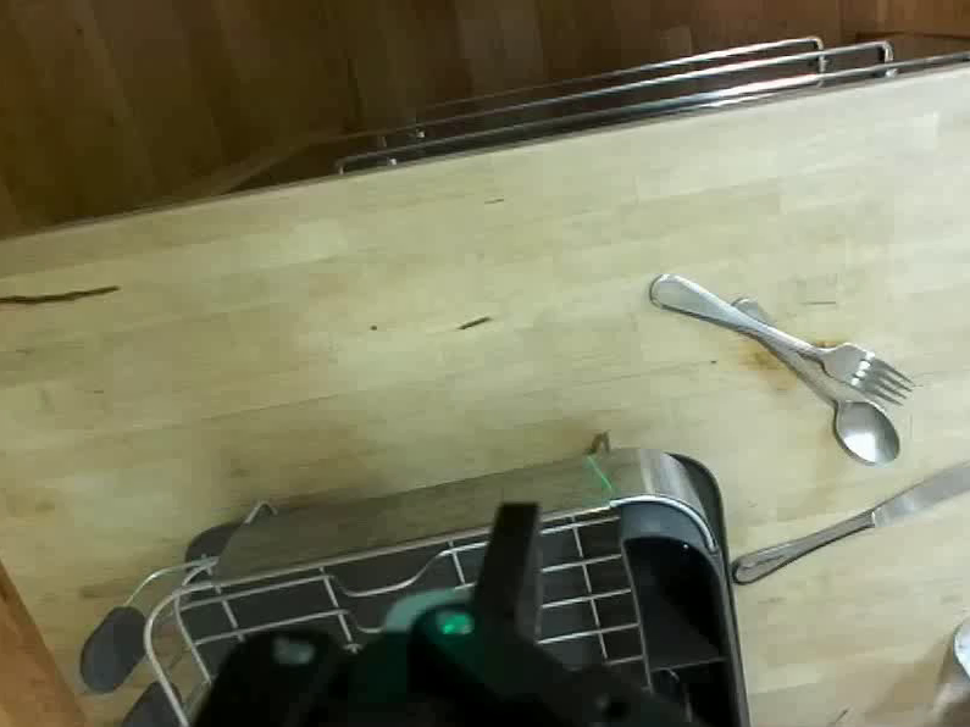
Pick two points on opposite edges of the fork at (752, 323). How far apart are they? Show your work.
True span ≈ 20.3 cm
Endpoints: (653, 281), (910, 390)
Span in the image = √((910 − 653)² + (390 − 281)²) = 279 px
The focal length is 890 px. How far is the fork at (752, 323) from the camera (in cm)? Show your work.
Distance from the camera = focal length × true span / span in the image = 890 × 20.3 / 279 = 64.8 cm
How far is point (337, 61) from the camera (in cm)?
134.4
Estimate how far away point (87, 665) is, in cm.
54.5
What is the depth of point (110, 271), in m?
0.562
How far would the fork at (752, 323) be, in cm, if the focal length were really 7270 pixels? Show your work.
Distance from the camera = focal length × true span / span in the image = 7270 × 20.3 / 279 = 529.0 cm
